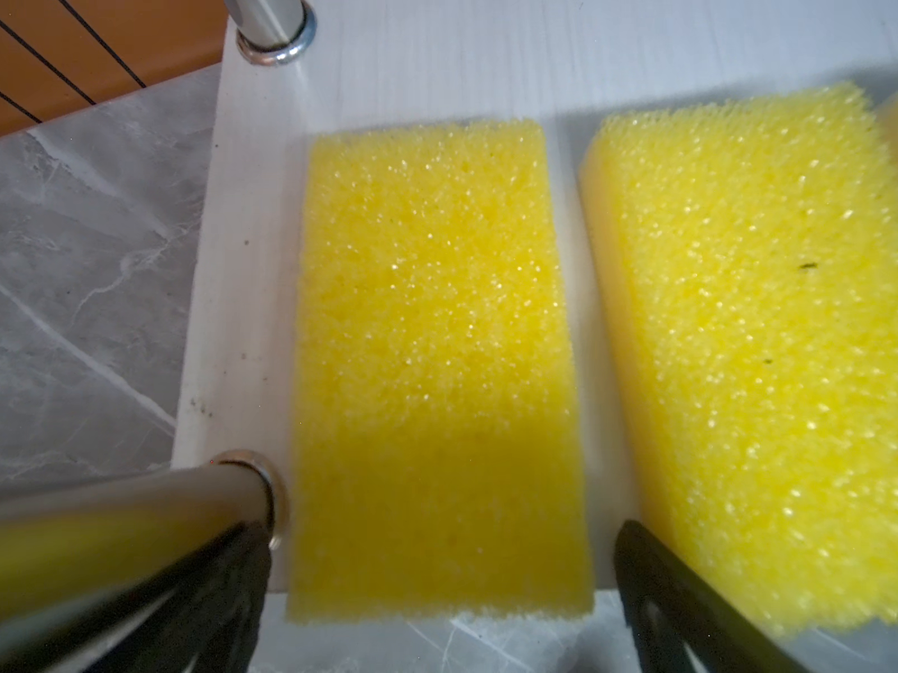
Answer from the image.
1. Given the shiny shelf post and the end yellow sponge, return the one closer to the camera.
The shiny shelf post.
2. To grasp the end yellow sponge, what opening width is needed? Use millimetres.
66 mm.
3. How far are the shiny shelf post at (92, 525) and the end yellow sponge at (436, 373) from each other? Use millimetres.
63 mm.
